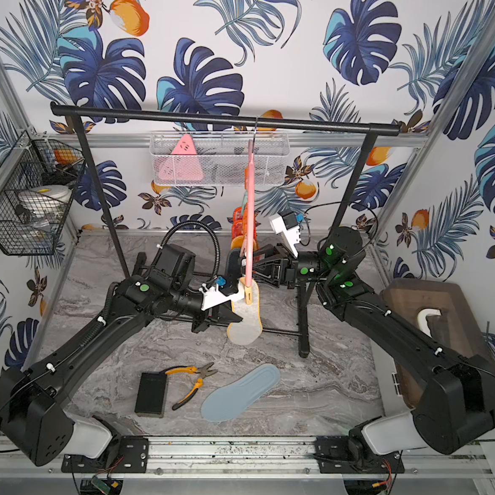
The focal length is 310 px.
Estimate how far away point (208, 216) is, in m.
1.22
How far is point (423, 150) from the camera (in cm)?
95.7
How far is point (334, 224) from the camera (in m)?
0.72
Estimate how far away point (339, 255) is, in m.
0.57
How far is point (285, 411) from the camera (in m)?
0.83
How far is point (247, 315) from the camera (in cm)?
68.1
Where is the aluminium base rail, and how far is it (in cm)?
(210, 457), 77.1 cm
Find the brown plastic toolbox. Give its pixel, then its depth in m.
(444, 311), 0.819 m
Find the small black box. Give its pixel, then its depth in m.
(151, 391), 0.826 m
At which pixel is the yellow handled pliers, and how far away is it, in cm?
(204, 371), 88.4 cm
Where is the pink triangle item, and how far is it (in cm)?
(182, 165), 88.9 cm
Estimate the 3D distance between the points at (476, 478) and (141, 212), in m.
1.22
